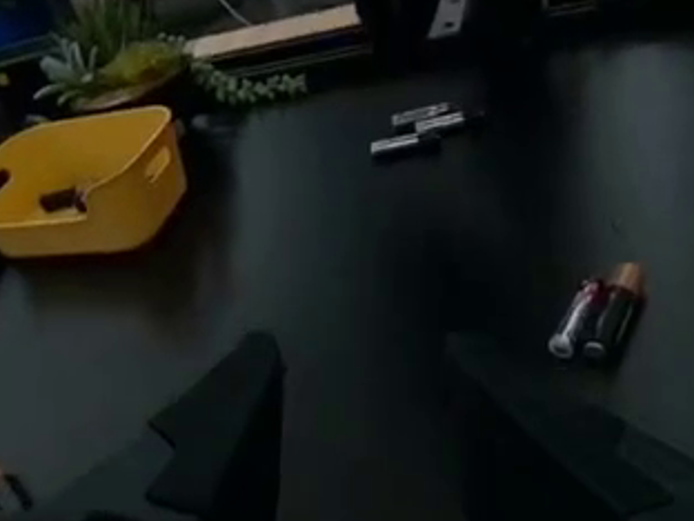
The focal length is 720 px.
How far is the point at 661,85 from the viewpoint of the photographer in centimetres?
45.3

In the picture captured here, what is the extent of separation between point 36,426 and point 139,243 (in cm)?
14.2

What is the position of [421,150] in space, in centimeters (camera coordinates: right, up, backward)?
(4.7, 7.1, -47.1)

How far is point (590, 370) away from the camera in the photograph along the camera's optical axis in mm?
301

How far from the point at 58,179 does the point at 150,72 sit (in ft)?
0.357

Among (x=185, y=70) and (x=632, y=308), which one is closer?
(x=632, y=308)

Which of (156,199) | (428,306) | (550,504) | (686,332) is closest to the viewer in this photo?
(550,504)

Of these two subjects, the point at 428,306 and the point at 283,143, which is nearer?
the point at 428,306

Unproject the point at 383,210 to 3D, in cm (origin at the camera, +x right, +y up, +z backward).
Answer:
(2.0, 3.0, -42.9)

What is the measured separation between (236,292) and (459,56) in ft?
0.920

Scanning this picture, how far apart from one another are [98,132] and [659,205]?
374 mm

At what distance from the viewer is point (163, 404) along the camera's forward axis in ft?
1.145

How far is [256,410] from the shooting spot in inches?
3.16

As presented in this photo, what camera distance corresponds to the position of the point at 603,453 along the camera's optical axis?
0.231ft

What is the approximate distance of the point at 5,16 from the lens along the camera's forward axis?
2.869 metres

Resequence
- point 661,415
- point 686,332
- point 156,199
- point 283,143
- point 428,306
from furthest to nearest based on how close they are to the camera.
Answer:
point 283,143 > point 156,199 > point 428,306 > point 686,332 > point 661,415

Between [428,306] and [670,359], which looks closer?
[670,359]

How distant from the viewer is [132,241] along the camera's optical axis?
45.9 centimetres

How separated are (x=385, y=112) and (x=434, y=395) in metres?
0.272

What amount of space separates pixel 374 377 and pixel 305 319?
5.9 cm

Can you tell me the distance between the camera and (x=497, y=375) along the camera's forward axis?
0.090 m

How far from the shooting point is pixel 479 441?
0.090m

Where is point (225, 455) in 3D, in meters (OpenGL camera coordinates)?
(-0.012, -0.018, -0.068)
